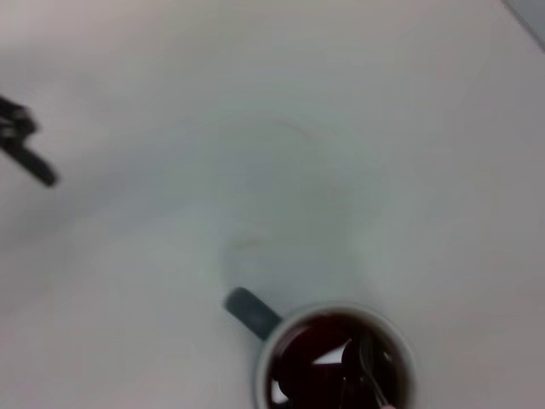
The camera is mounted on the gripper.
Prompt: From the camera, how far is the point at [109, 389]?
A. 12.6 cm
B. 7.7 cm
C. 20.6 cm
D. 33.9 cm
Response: D

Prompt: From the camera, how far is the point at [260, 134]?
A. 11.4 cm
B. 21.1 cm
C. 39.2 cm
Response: C

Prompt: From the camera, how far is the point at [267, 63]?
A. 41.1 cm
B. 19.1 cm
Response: A

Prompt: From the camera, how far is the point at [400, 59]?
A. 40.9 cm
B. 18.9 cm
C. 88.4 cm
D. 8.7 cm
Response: A

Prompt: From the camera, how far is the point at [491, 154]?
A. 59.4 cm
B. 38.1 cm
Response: B

